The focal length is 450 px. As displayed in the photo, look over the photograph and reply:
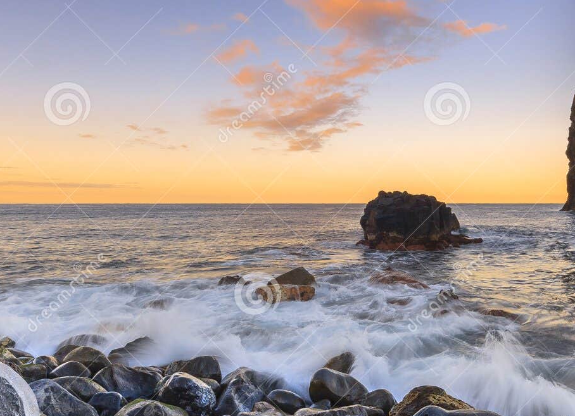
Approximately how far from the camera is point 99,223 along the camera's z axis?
220 ft

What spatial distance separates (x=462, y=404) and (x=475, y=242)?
31165mm

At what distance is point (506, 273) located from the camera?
20.9 metres

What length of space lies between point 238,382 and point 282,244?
29.6 metres

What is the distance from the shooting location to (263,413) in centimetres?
639

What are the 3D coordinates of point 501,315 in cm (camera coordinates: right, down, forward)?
(644, 324, 1283)

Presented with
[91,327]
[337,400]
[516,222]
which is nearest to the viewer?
[337,400]

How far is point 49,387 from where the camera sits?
6100mm

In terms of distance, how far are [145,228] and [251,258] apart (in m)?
33.7

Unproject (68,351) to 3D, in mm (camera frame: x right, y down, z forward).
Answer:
(-4482, 3020, 10215)

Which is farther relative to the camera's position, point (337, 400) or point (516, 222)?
point (516, 222)

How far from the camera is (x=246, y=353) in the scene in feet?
34.9

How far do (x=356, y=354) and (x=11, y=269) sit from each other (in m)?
20.0

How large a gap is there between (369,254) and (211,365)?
21.7m

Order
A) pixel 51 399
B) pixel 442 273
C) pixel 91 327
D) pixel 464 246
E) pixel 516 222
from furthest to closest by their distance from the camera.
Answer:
pixel 516 222 > pixel 464 246 > pixel 442 273 > pixel 91 327 > pixel 51 399

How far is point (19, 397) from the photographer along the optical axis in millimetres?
4634

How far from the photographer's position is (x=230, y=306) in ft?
48.7

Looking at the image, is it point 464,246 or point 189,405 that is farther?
point 464,246

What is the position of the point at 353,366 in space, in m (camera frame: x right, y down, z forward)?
(1.40, 3.32, 9.35)

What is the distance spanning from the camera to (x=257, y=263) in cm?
2555

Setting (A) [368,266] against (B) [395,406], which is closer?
(B) [395,406]

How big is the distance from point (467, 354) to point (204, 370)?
569cm

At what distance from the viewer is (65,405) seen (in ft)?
19.6
